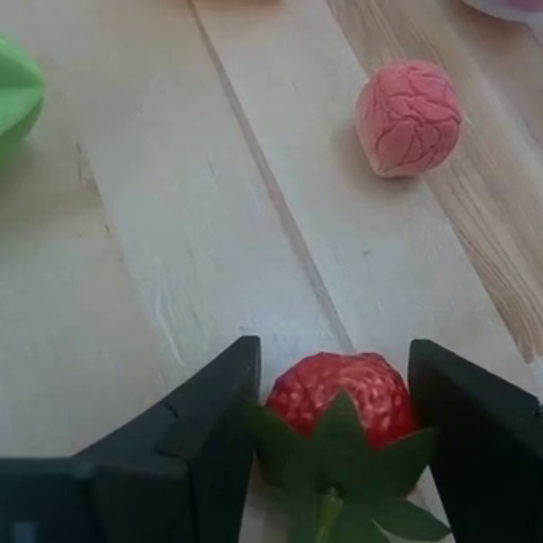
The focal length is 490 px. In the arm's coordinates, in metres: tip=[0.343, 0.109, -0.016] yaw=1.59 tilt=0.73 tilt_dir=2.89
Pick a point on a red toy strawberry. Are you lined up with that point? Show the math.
Red toy strawberry: at (344, 451)
Going straight down, the gripper lands at: (336, 358)
Offset right in the image ~ -0.004 m
Offset up in the image ~ -0.019 m
Image right, in the arm's axes = (cos(yaw), sin(yaw)) = (cos(1.59), sin(1.59)) = (-0.019, 1.000)
Image up, in the arm's axes = (-sin(yaw), cos(yaw)) = (-1.000, -0.019)
Move = offset right * image right + offset up * image up = -0.004 * (-0.019, 1.000) + (-0.019) * (-1.000, -0.019) = (0.019, -0.004) m
Goal = tip + move = (0.343, 0.109) + (0.019, -0.004) = (0.362, 0.105) m
Distance to move = sqrt(0.019**2 + (-0.004)**2) = 0.019 m
Lined up (within 0.02 m)? 0.019 < 0.02, so yes
